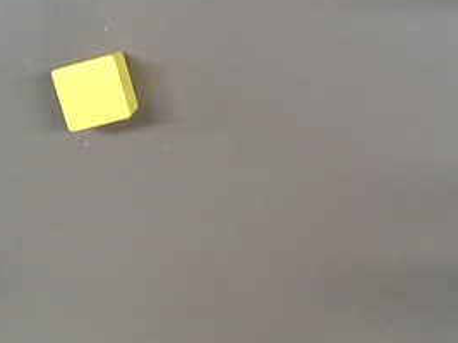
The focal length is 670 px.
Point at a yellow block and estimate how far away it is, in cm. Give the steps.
Pixel: (95, 90)
Opposite edges: (87, 60), (104, 124)
Size in pixels = √((104 − 87)² + (124 − 60)²) = 66 px
Actual size ≈ 5.0 cm
Distance = focal length × actual size ÷ size in pixels = 670 × 5.0 ÷ 66 = 50.8 cm
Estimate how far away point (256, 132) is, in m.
0.553
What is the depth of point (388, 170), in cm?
55.8
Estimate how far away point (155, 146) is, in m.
0.558
